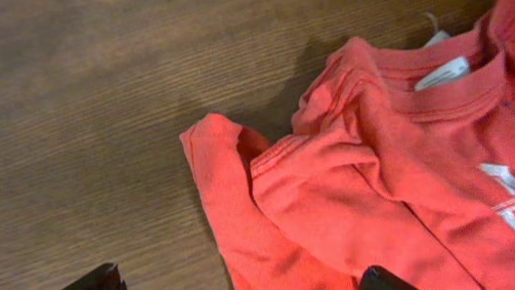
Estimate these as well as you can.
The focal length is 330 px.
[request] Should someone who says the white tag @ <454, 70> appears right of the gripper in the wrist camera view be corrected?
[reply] no
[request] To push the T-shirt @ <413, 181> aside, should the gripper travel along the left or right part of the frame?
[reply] right
